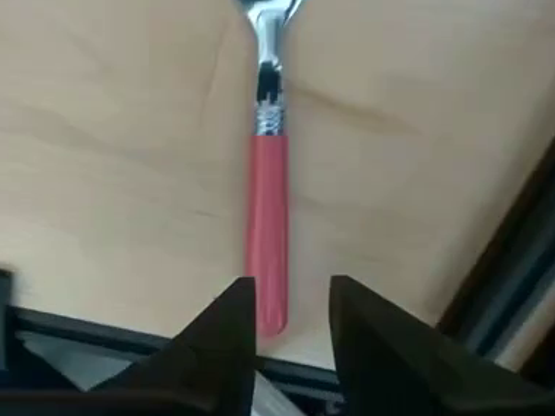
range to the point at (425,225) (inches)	8.1
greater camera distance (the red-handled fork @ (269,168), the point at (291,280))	point at (291,280)
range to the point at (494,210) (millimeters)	203
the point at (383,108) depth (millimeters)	180
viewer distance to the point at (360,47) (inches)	6.6
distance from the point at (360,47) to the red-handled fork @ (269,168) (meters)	0.054
